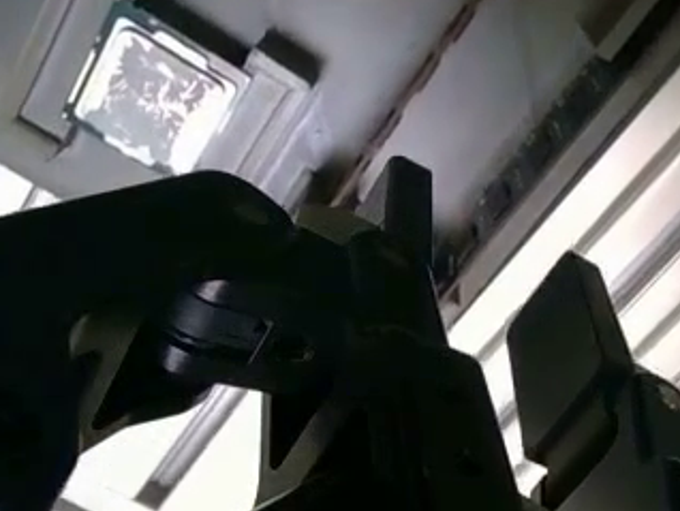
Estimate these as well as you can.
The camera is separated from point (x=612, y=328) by 0.126 m.
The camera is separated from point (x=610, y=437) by 0.110 m.
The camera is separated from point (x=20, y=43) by 0.231 m.
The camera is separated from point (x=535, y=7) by 0.207 m.
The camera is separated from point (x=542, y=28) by 0.210 m.
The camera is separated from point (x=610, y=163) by 0.233 m.
